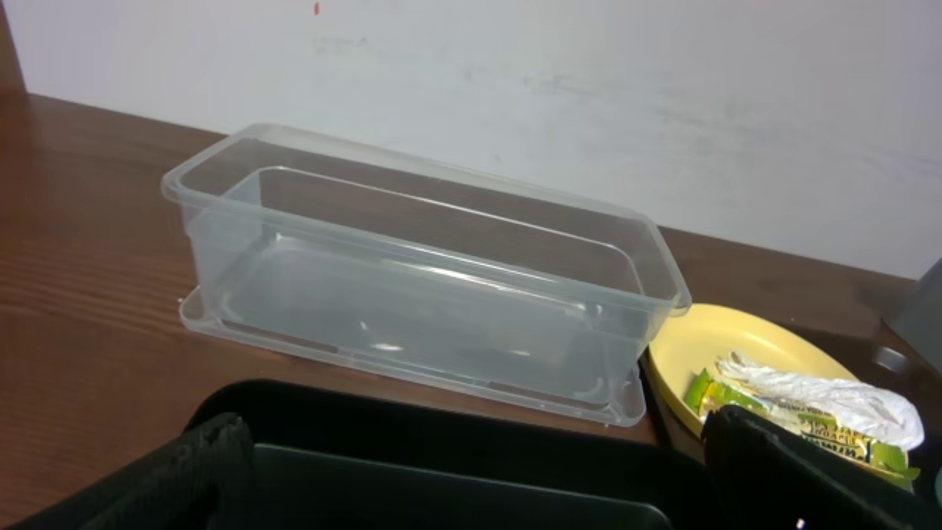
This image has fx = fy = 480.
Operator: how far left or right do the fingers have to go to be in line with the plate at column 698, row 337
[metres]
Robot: Approximately 0.198 m right.
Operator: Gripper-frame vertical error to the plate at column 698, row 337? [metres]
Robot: Shift 0.169 m down.
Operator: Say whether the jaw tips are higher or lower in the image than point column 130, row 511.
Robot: The jaw tips are higher in the image.
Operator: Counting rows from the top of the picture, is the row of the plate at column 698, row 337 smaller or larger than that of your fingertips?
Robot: The row number is smaller for the plate at column 698, row 337.
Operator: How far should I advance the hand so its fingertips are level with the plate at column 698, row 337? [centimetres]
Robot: The plate at column 698, row 337 is 27.9 cm ahead.
